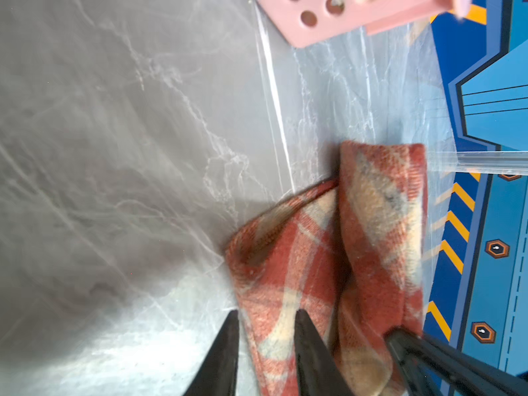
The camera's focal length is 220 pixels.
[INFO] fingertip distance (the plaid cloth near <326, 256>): 8.8 cm.
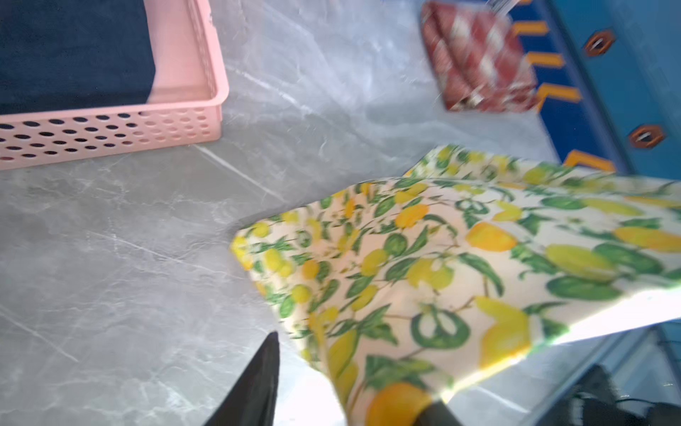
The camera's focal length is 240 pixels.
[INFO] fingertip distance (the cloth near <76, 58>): 34.5 cm.
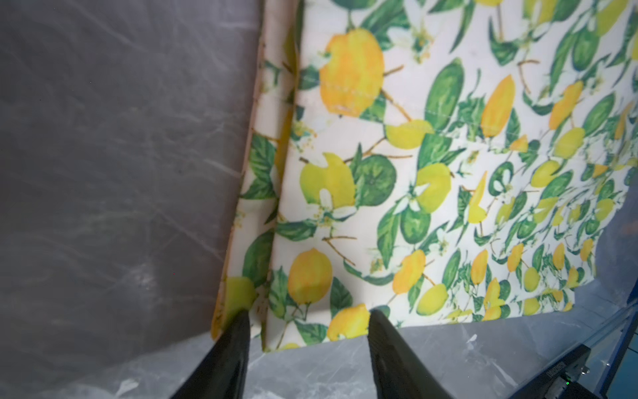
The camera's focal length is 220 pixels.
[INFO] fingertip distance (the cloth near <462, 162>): 10.0 cm.
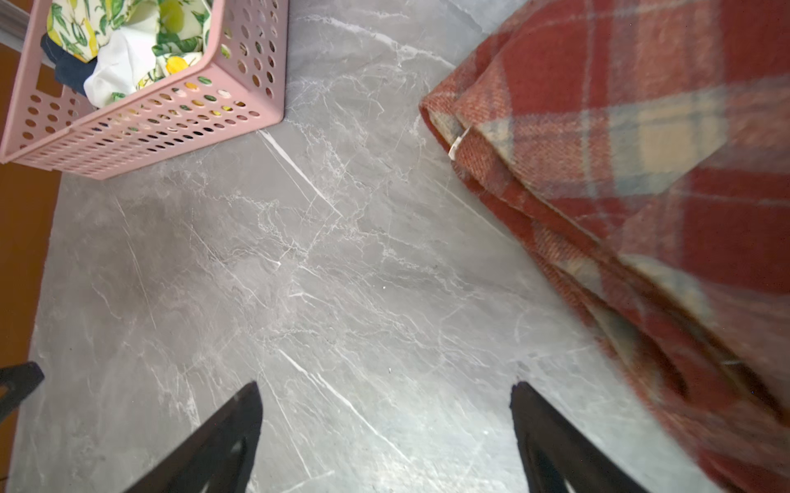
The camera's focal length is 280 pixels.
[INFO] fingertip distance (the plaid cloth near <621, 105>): 16.8 cm.
